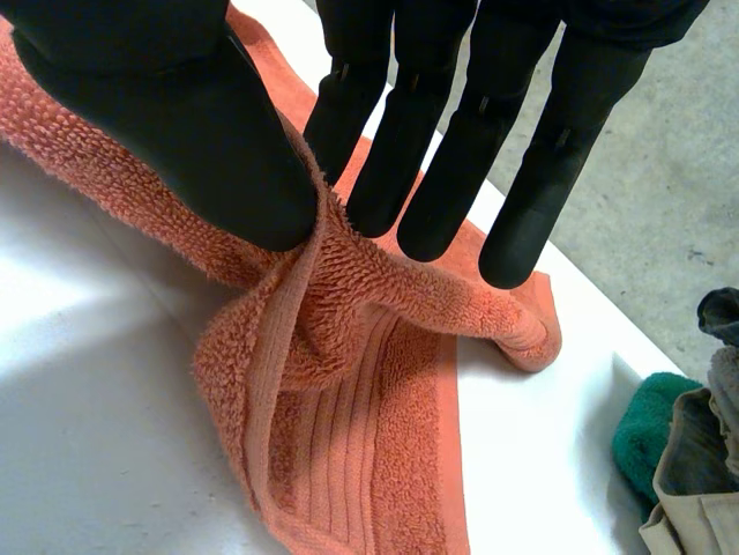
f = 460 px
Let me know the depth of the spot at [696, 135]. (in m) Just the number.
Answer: 0.507
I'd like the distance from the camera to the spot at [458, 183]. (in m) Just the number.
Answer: 0.132
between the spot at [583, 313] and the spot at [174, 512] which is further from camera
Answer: spot at [583, 313]
